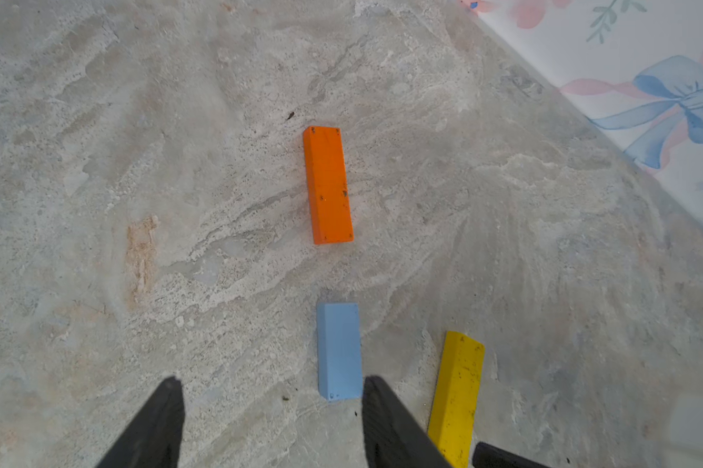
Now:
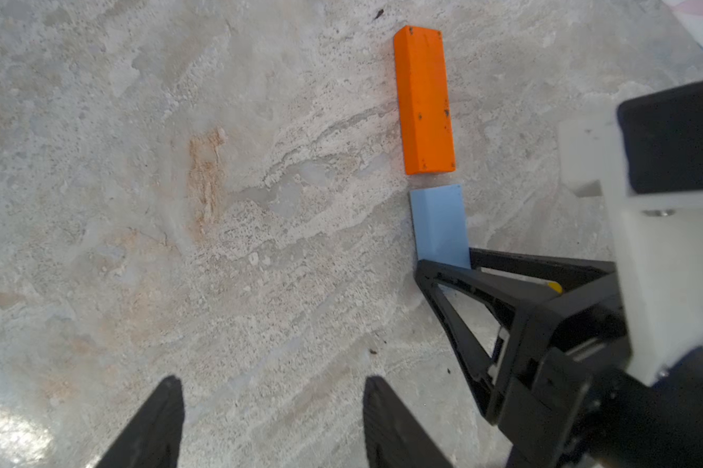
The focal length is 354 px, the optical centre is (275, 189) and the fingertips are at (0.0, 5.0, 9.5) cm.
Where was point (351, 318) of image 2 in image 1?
[265, 369]
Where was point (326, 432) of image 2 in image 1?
out of view
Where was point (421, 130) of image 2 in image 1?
[323, 209]
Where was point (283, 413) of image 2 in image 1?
[203, 456]
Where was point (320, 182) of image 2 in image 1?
[239, 254]
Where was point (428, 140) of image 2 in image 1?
[329, 217]
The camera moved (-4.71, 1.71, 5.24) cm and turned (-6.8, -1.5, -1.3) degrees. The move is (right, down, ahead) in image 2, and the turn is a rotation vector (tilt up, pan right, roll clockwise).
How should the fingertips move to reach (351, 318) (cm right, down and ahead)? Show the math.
In image 1: (265, 369)
Lens distortion: small
Corrected for the turn = (265, 369) rotated by (6.8, 1.5, 1.3) degrees = (271, 319)
Disparity in x = 271 − 351 = -80 px
Pixels from centre = 271 − 275 = -4 px
Depth = (focal length × move right − pixels from centre × move ahead) / disparity = (354 × (-4.71) − (-4) × 5.24) / (-80) = (-1667.34 − (-20.96)) / (-80) = -1646.38 / (-80) = 20.6 cm
Right of the camera ≈ 4.4 cm
Down from the camera ≈ 7.0 cm
From the fingertips = (right, down, depth) − fingertips = (4.4, 7.0, 20.6) − (0.0, 5.0, 9.5) = (4.4, 2.0, 11.1) cm
Between the fingers? no
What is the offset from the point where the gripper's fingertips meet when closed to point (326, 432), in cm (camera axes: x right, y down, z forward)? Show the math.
In image 1: out of view, so can't triangulate
Depth by eye ≈ 19.5 cm
Right of the camera ≈ 2.8 cm
Down from the camera ≈ 12.6 cm
From the fingertips = (right, down, depth) − fingertips = (2.8, 12.6, 19.5) − (0.0, 5.0, 9.5) = (2.8, 7.6, 10.0) cm
Between the fingers? no
